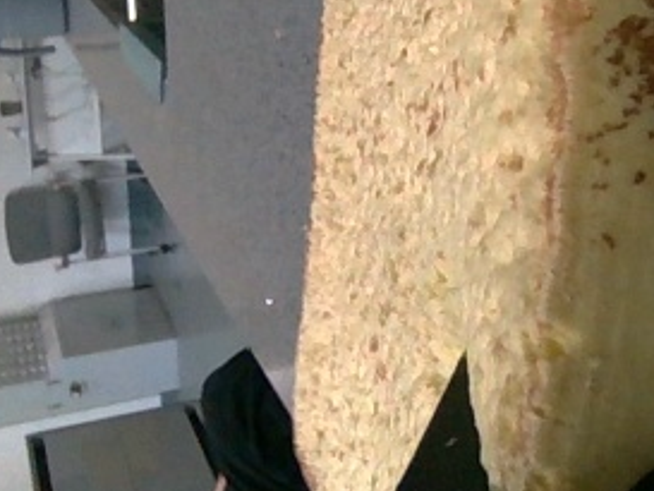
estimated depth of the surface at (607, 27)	6.6 centimetres
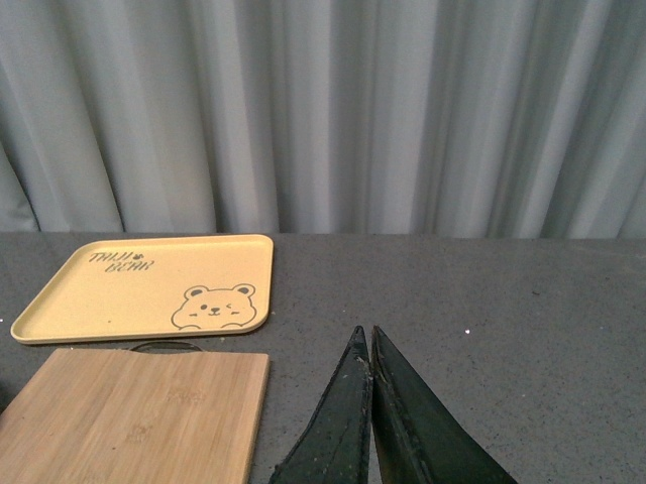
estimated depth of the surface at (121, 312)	52.0 centimetres
